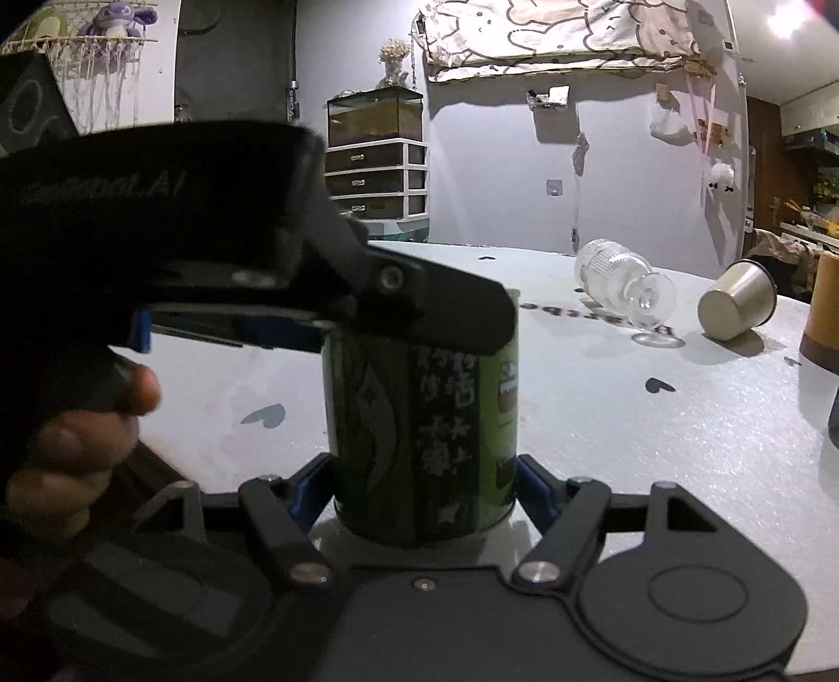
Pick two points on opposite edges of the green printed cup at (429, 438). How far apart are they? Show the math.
Actual span ≈ 6.1 cm
Edge pixels: (329, 438), (516, 438)
Span in pixels = 516 − 329 = 187 px
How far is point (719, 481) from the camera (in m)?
0.160
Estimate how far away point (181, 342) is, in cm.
36.0
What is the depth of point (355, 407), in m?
0.117
